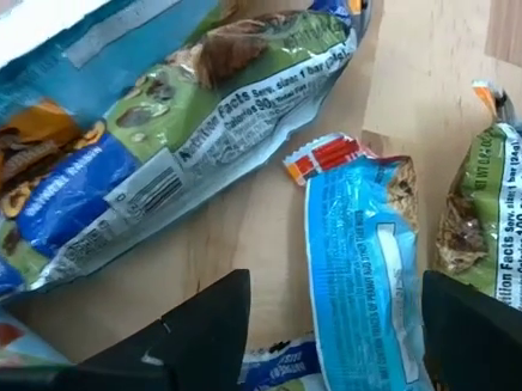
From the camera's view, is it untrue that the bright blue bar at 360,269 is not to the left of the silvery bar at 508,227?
yes
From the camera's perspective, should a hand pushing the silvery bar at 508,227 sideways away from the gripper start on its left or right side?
left
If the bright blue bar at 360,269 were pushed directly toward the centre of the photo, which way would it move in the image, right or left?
left
